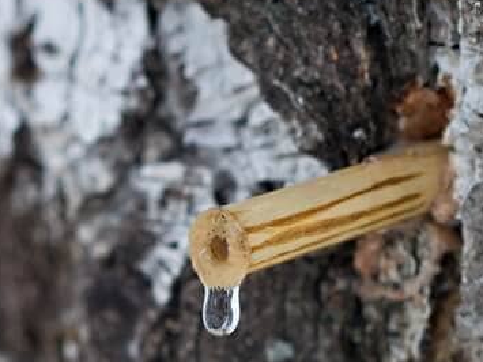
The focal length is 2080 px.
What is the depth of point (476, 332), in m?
0.365
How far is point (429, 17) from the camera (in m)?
0.362
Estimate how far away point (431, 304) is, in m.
0.379
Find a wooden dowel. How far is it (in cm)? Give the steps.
Position in the image: (316, 212)
Edge pixels: (191, 259), (446, 166)
Apparent size = sqrt((446 - 191)^2 + (259 - 166)^2) = 271 px
Actual size: about 4.5 cm
Depth = focal length * actual size / apparent size = 2080 * 4.5 / 271 = 34.5 cm
